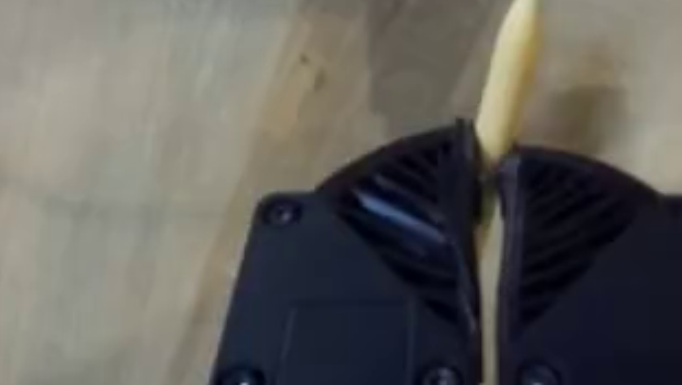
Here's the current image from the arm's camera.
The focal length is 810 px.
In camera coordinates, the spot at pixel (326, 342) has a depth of 134 mm.
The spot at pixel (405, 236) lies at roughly 155 mm from the camera.
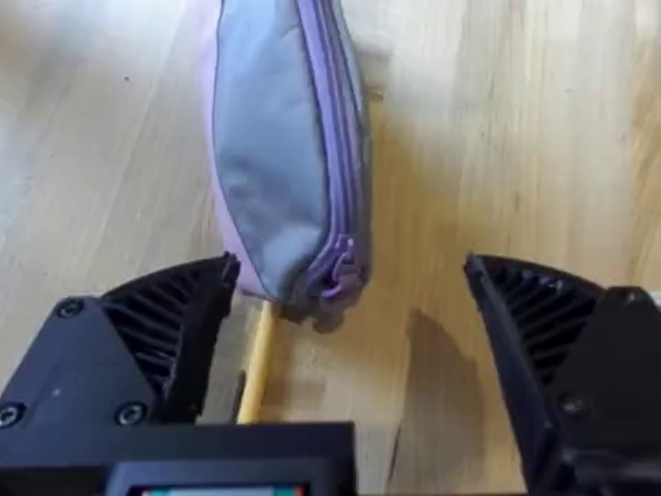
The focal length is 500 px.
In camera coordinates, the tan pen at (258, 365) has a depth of 270 mm.
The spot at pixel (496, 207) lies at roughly 324 mm from the camera.
